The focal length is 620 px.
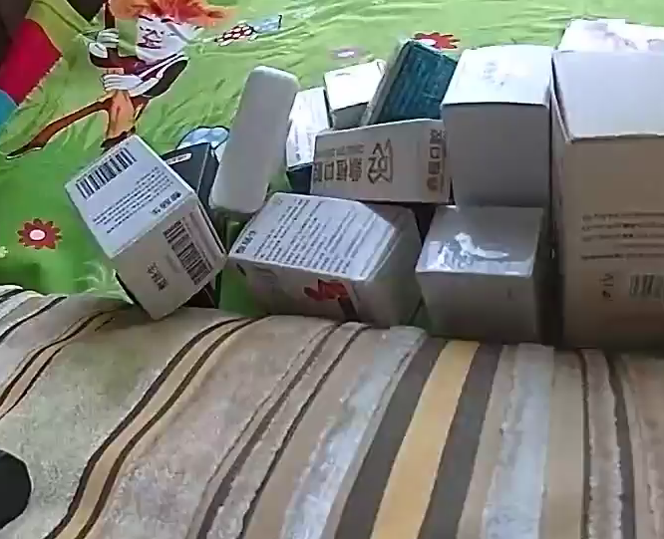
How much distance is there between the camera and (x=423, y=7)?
45.4cm

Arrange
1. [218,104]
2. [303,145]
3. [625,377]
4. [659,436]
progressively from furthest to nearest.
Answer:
[218,104], [303,145], [625,377], [659,436]

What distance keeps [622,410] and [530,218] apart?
0.087 metres

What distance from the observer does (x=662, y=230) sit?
16.3 cm

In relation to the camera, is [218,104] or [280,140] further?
[218,104]

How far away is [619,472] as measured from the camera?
0.112 metres

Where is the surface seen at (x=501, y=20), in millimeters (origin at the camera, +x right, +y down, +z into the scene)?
(110, -183, 407)

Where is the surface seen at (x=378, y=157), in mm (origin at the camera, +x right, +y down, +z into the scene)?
(16, -42, 231)

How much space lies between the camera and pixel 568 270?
18.3 cm

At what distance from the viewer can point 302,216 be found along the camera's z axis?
9.72 inches

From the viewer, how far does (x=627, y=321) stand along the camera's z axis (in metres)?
0.194

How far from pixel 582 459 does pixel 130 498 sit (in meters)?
0.108

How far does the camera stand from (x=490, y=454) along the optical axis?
12.4 cm

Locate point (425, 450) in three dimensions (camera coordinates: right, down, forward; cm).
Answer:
(2.0, 3.9, 12.9)

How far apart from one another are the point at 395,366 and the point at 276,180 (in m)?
0.125

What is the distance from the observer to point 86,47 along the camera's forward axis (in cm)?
51.0

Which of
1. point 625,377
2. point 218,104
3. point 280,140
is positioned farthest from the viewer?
point 218,104

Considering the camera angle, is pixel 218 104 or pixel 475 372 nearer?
pixel 475 372

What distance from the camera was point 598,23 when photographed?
307 mm

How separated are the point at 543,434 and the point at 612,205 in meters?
0.072

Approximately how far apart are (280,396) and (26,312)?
0.161 m

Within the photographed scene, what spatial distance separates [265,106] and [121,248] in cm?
8.4
